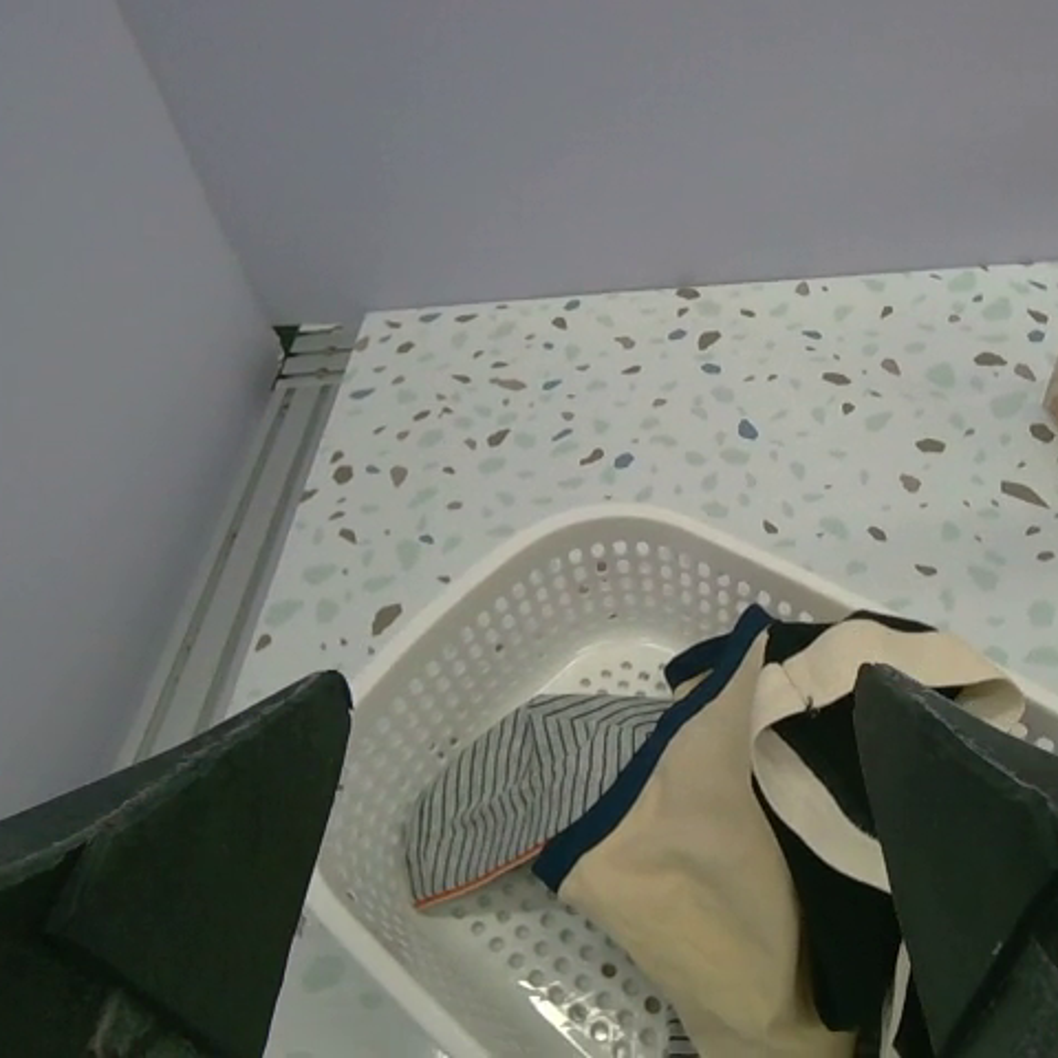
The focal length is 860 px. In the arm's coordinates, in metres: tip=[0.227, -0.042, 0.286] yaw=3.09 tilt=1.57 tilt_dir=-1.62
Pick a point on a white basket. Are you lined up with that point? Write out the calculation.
White basket: pixel (585, 605)
Where the gripper would land, going straight down: (674, 990)
Gap right in the picture ≈ -0.047 m
Gap up in the picture ≈ 0.205 m
Picture right, in the arm's axes = (cos(yaw), sin(yaw)) = (cos(3.09), sin(3.09)) = (-0.999, 0.052)
Picture up, in the arm's axes = (-sin(yaw), cos(yaw)) = (-0.052, -0.999)
Move = gap right × picture right + gap up × picture up = -0.047 × (-0.999, 0.052) + 0.205 × (-0.052, -0.999) = (0.036, -0.207) m
Goal = tip + move = (0.227, -0.042) + (0.036, -0.207) = (0.263, -0.249) m
Length of the move = √(0.036² + (-0.207)²) = 0.210 m
Lined up (within 0.02 m)? 0.210 ≥ 0.02, so no
